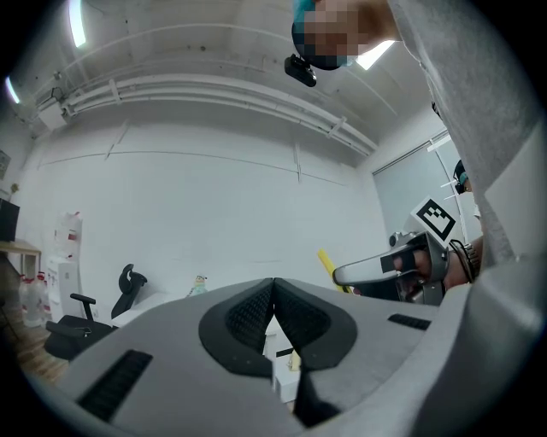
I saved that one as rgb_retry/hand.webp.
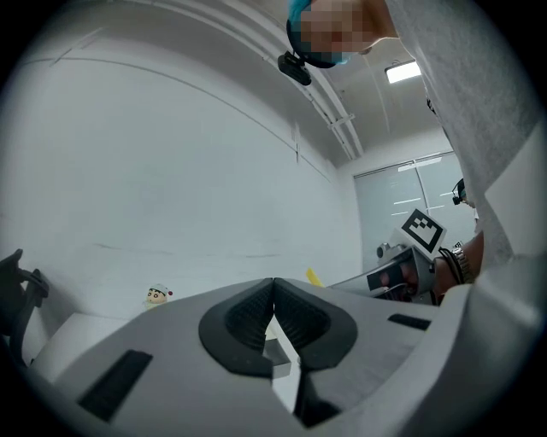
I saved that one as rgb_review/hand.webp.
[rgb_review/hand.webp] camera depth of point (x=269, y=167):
0.94 m.
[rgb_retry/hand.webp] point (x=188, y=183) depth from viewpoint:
1.12 m.
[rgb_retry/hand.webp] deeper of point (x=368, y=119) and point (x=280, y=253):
Point (x=368, y=119).
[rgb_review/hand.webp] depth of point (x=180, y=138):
0.54 m.
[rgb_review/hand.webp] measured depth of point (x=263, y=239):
0.83 m.
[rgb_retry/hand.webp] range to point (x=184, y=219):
1.03 m.
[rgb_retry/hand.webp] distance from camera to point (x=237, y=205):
1.23 m.
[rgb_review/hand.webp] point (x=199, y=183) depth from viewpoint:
0.60 m.
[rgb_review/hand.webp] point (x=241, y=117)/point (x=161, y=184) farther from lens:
Point (x=241, y=117).
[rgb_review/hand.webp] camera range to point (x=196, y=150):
0.59 m.
